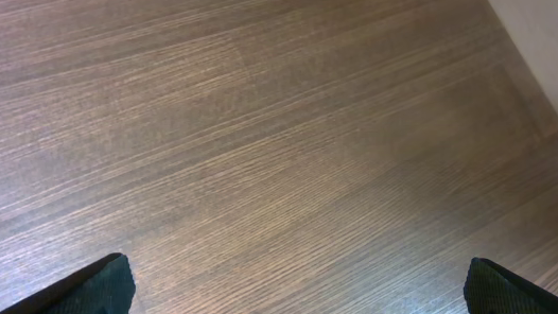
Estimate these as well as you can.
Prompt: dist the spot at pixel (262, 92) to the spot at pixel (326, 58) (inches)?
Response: They're about 3.1 inches apart.

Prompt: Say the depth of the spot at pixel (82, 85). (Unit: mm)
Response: The spot at pixel (82, 85) sits about 320 millimeters away.

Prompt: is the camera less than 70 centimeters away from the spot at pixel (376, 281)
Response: Yes

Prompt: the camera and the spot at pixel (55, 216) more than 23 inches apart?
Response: No

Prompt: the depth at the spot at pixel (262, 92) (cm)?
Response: Its depth is about 34.4 centimeters.

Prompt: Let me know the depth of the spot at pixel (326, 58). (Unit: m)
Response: Its depth is about 0.361 meters.

